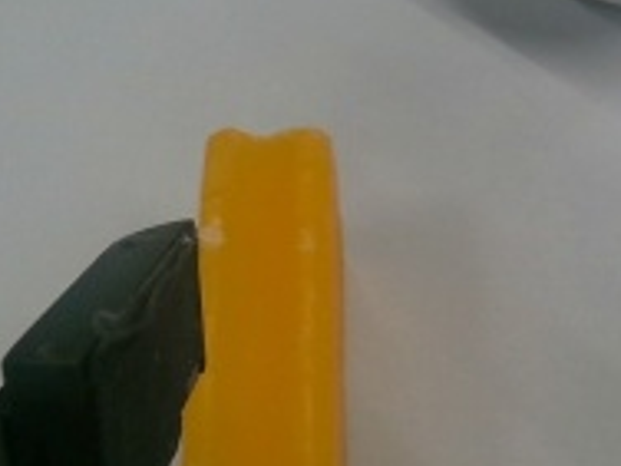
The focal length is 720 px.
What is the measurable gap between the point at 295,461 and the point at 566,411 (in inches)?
3.72

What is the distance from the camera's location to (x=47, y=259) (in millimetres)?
234

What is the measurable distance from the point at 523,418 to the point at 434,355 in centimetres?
3.0

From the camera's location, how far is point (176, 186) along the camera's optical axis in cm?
24.1

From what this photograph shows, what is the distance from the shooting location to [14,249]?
9.32 inches

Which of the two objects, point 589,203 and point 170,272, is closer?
point 170,272

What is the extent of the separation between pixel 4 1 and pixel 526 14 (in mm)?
198

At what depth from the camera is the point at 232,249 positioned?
0.498 ft

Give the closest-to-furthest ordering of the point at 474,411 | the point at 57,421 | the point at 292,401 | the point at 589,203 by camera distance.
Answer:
the point at 57,421 < the point at 292,401 < the point at 474,411 < the point at 589,203

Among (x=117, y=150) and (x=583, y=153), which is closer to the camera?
(x=583, y=153)

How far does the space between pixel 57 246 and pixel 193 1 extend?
0.106 metres

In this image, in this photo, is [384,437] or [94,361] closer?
[94,361]

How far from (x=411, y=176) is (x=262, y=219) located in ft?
0.294

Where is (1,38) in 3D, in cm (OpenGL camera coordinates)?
(-11.4, 7.3, -27.7)

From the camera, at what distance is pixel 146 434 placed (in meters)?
0.080

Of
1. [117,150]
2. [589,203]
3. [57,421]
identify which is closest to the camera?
[57,421]

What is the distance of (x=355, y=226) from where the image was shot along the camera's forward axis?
0.740 ft

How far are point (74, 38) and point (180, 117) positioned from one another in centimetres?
5.7

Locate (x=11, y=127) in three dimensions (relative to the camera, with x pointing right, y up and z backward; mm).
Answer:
(-103, 37, -258)

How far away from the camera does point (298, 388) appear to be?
13.8cm

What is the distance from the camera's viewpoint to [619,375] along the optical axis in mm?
195

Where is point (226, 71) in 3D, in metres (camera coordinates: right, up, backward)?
(-0.029, 0.058, -0.260)

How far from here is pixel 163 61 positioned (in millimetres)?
265
